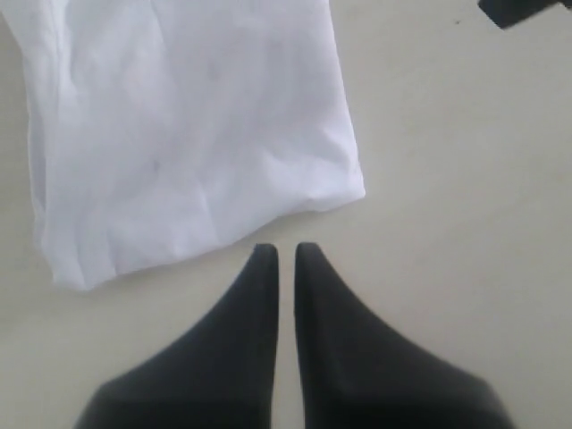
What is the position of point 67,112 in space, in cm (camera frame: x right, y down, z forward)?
(-16.2, -6.2, 33.1)

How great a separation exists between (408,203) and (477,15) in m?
0.159

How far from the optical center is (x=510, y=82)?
13.04 inches

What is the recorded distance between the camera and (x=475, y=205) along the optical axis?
12.28 inches

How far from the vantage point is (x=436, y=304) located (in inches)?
11.79

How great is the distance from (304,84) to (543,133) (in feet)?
0.577

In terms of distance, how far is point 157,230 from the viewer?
314 mm

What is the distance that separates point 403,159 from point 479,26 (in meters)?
0.123

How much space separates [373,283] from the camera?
30.5cm

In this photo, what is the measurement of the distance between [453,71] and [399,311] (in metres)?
0.183

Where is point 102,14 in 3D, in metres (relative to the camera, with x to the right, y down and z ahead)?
(-0.136, -0.135, 0.333)

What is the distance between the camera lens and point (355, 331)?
0.079m

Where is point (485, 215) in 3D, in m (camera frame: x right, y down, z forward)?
(0.141, 0.015, 0.310)

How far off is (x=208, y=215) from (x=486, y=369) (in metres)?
0.212

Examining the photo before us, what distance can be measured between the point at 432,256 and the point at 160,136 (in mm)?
213

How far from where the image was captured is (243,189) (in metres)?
0.318

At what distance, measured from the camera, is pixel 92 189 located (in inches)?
12.60

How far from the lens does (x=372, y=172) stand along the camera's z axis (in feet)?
1.055
